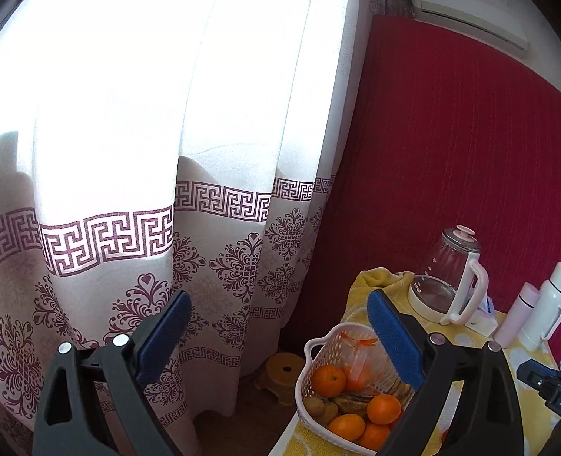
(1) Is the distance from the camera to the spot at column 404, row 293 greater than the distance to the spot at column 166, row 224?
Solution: Yes.
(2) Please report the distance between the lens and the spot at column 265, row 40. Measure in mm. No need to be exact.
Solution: 272
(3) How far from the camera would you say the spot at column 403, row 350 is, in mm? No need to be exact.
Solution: 70
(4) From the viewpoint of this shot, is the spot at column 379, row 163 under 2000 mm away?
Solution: Yes.
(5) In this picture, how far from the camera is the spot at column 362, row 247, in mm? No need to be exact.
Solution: 927
